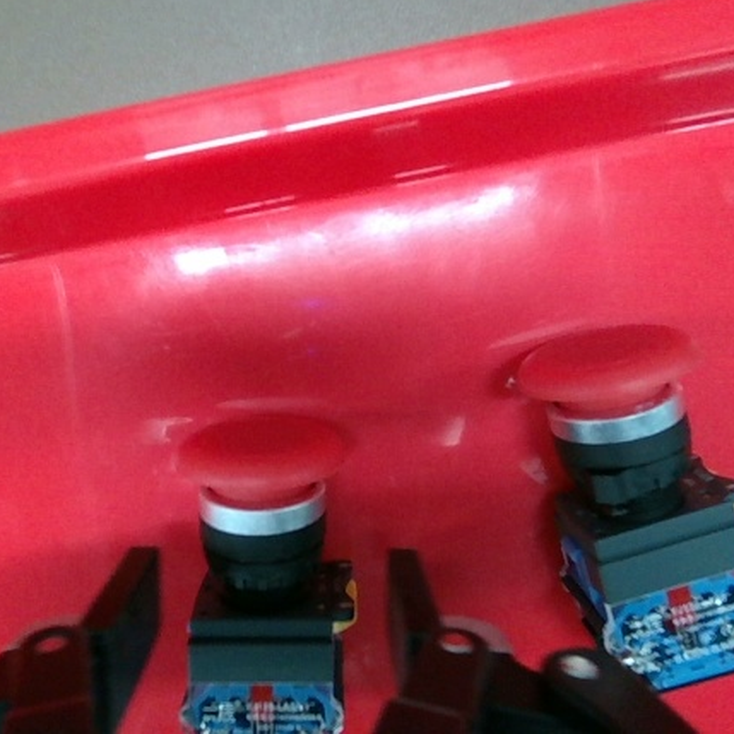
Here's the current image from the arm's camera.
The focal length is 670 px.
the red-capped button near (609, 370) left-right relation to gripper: right
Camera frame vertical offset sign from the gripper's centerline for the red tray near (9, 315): up
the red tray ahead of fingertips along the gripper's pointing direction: 12 mm
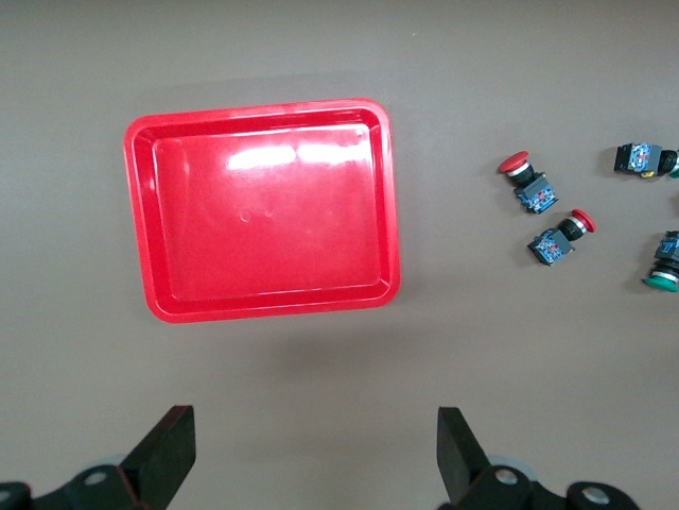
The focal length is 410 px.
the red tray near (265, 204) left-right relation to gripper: left
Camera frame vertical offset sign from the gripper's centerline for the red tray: up
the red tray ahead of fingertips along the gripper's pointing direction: 391 mm
